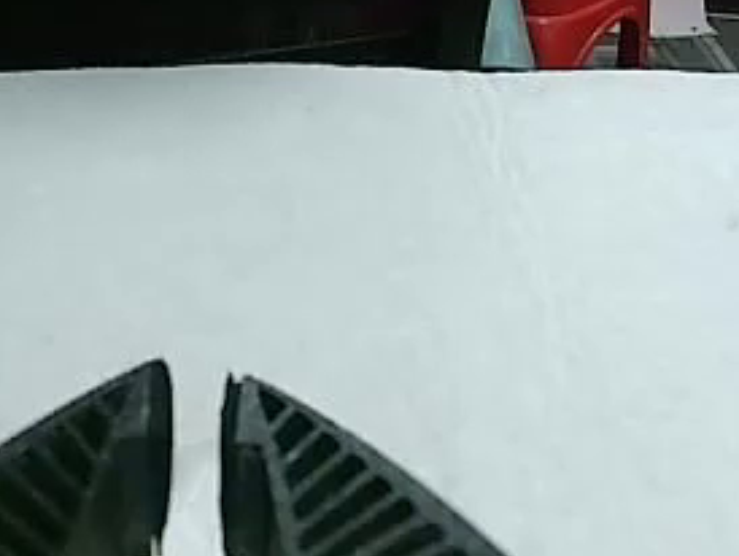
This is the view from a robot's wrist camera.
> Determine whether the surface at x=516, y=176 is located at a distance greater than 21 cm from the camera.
Yes.
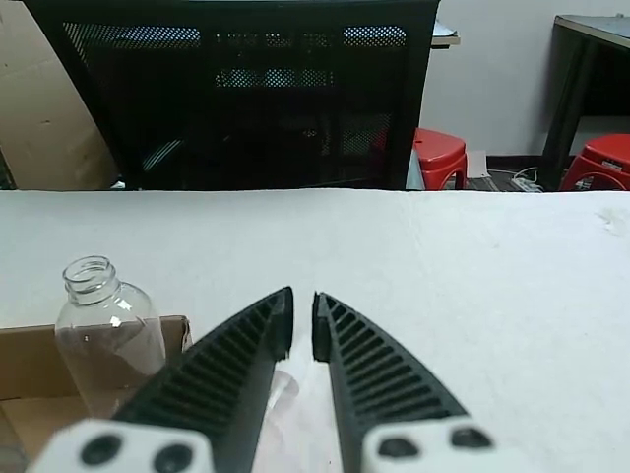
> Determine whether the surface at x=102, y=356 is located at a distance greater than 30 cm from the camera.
No.
